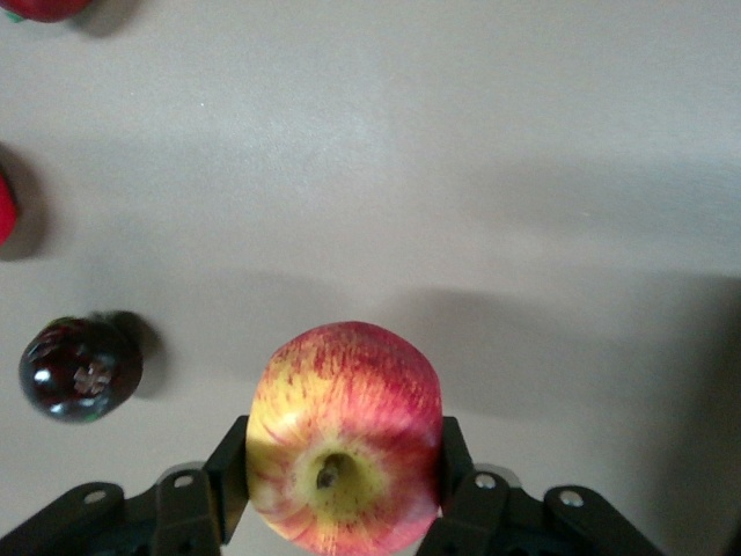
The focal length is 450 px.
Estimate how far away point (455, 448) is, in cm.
13.4
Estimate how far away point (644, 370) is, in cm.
23.5
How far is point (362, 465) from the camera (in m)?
0.13
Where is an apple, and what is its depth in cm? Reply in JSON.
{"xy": [345, 422], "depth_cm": 12.5}
